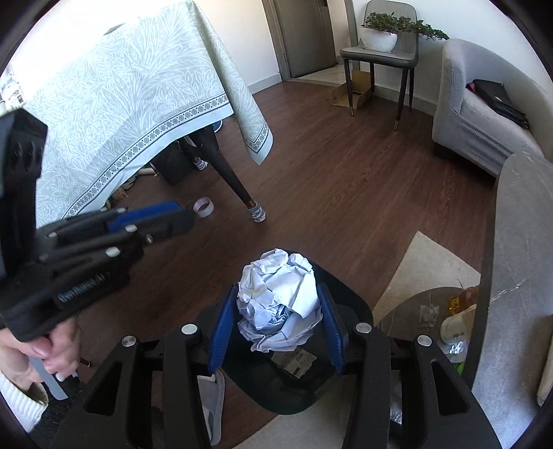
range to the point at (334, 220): 71 centimetres
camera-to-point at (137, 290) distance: 71 centimetres
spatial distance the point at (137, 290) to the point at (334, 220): 81 centimetres
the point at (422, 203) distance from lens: 67 centimetres
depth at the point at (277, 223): 75 centimetres
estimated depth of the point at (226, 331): 9 centimetres
